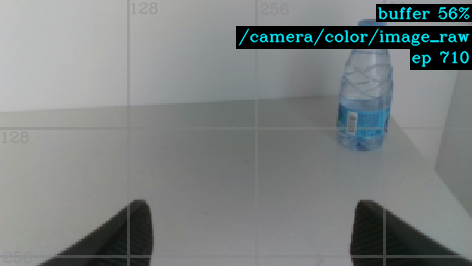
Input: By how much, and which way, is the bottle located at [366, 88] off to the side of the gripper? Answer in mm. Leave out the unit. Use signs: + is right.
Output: 151
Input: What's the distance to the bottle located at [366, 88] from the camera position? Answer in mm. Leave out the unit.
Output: 406
